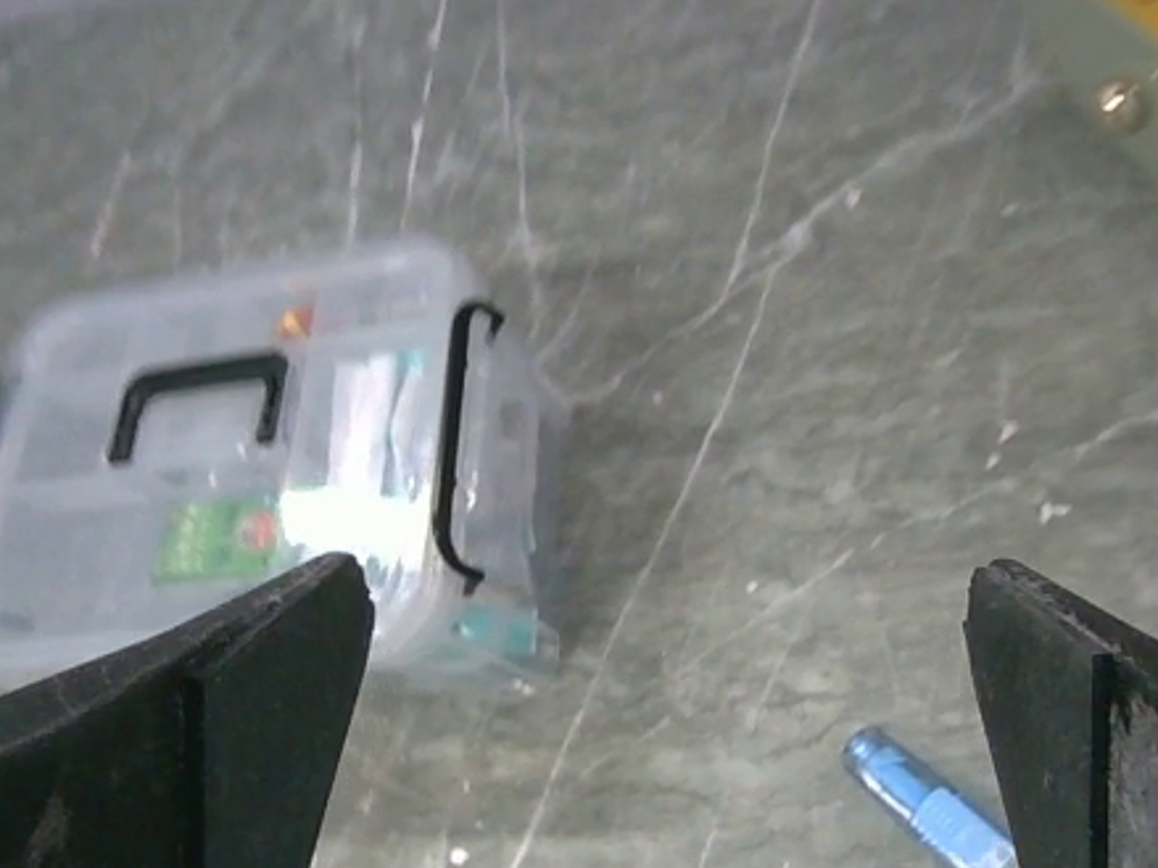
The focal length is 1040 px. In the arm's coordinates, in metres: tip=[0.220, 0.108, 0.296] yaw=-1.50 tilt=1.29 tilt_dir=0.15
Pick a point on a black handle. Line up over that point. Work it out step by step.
Black handle: at (259, 368)
Going straight down, the gripper lands at: (899, 771)
Offset right in the image ≈ -0.223 m
Offset up in the image ≈ 0.145 m
Image right, in the arm's axes = (cos(yaw), sin(yaw)) = (cos(-1.50), sin(-1.50)) = (0.071, -0.997)
Image up, in the arm's axes = (-sin(yaw), cos(yaw)) = (0.997, 0.071)
Move = offset right × image right + offset up × image up = -0.223 × (0.071, -0.997) + 0.145 × (0.997, 0.071) = (0.129, 0.233) m
Goal = tip + move = (0.220, 0.108) + (0.129, 0.233) = (0.349, 0.341) m
Distance to move = √(0.129² + 0.233²) = 0.266 m
Lined up to begin with (within 0.02 m)? 0.266 ≥ 0.02, so no
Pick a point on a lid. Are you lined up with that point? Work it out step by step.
Lid: at (196, 434)
Going straight down, the gripper lands at: (899, 771)
Offset right in the image ≈ -0.249 m
Offset up in the image ≈ 0.121 m
Image right, in the arm's axes = (cos(yaw), sin(yaw)) = (cos(-1.50), sin(-1.50)) = (0.071, -0.997)
Image up, in the arm's axes = (-sin(yaw), cos(yaw)) = (0.997, 0.071)
Move = offset right × image right + offset up × image up = -0.249 × (0.071, -0.997) + 0.121 × (0.997, 0.071) = (0.103, 0.257) m
Goal = tip + move = (0.220, 0.108) + (0.103, 0.257) = (0.323, 0.365) m
Distance to move = √(0.103² + 0.257²) = 0.277 m
Lined up (within 0.02 m)? 0.277 ≥ 0.02, so no
